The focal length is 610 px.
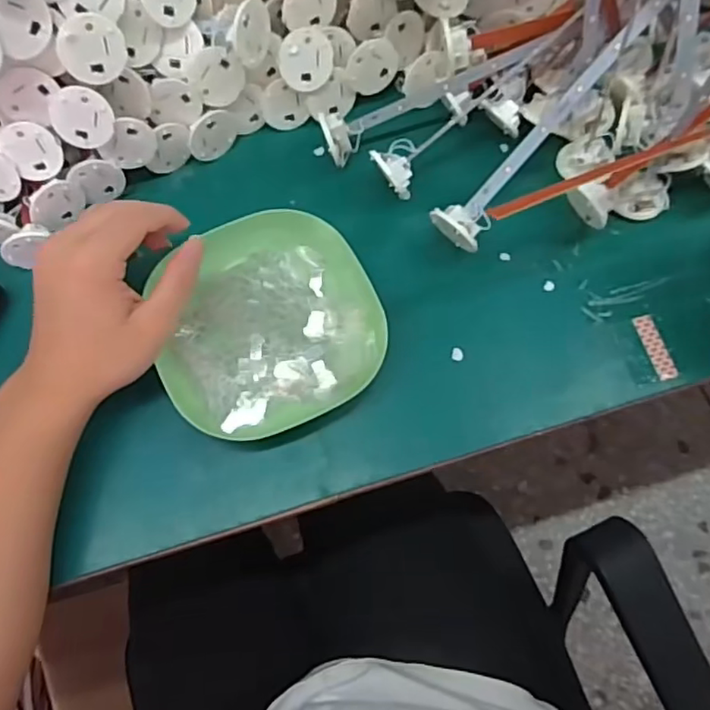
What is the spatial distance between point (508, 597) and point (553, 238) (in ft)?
1.218

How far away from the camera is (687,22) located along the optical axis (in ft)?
1.232

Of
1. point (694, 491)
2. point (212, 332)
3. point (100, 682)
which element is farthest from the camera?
point (694, 491)

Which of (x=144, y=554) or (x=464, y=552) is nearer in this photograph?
(x=144, y=554)

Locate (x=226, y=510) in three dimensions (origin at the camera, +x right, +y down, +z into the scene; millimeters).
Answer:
(-80, 97, 369)

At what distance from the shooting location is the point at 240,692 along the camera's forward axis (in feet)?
2.109

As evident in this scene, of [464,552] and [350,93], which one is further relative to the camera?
[464,552]

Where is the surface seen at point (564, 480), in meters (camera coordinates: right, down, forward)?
(0.381, 0.230, 1.130)

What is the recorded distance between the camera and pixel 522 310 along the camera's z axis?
0.418 metres

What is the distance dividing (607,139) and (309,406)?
283mm

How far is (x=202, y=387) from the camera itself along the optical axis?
37.9cm

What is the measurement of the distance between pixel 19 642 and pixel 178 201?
0.310 meters

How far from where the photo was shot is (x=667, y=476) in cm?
112.9

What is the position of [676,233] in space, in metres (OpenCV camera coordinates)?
(0.222, -0.084, 0.439)

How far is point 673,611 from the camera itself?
50.6 centimetres

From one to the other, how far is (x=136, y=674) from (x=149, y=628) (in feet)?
0.158

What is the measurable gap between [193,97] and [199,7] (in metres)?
0.055

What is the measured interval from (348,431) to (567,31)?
299 mm

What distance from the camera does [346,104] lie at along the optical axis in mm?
458

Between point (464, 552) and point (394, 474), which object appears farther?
point (464, 552)

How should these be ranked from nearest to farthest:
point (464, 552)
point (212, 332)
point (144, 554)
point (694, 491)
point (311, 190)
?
point (144, 554), point (212, 332), point (311, 190), point (464, 552), point (694, 491)

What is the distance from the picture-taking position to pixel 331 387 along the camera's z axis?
1.264ft

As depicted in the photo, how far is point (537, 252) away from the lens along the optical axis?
1.425ft
